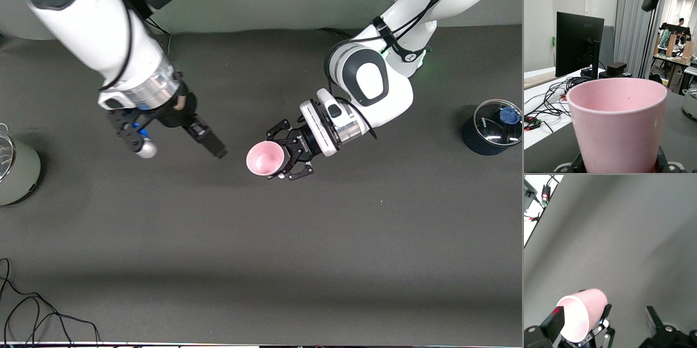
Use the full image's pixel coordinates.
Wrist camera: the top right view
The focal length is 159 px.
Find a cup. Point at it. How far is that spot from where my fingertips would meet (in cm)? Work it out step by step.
Where the fingertips would meet: at (623, 160), depth ≈ 16.4 cm
Cup: at (617, 135), depth ≈ 8.8 cm
Ahead = object depth − fingertip depth = 8.8 − 16.4 = -7.6 cm
Right of the fingertips ≈ 0.2 cm
Down from the fingertips ≈ -4.2 cm
Total distance = √(ahead² + right² + down²) = √((-7.6)² + 0.2² + (-4.2)²) = 8.7 cm
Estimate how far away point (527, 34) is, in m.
2.082
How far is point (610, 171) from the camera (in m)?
0.104
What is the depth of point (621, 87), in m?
0.149
